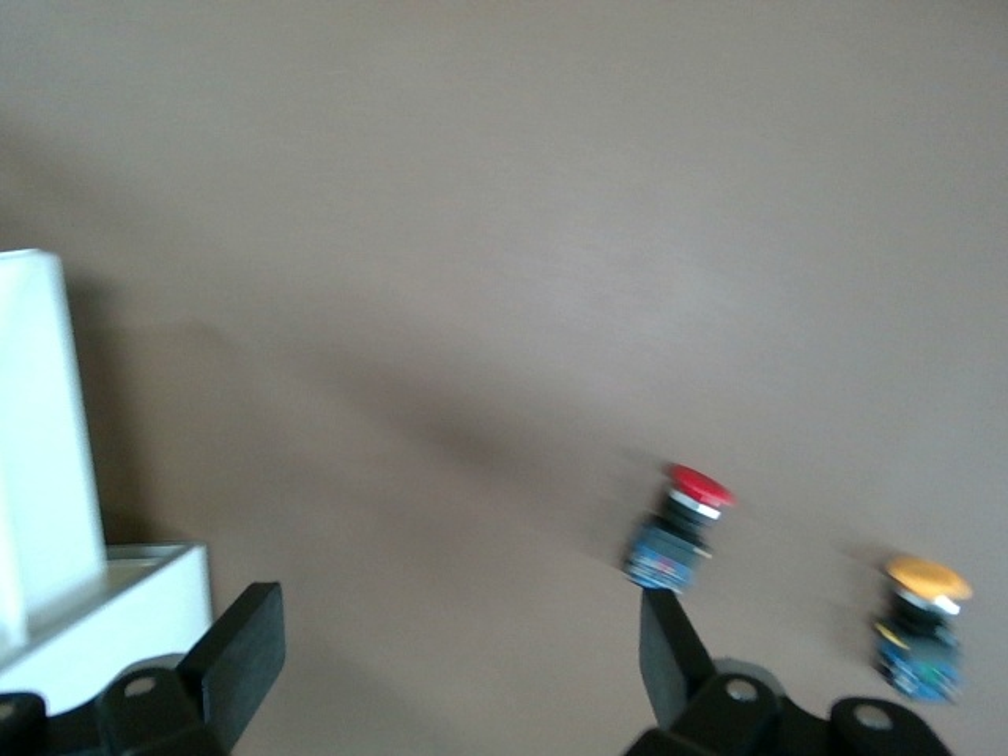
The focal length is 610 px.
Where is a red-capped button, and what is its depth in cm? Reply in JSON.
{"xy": [695, 484], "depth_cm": 37.5}
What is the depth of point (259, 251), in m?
0.399
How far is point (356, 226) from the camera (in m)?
0.394
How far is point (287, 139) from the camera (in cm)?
39.1
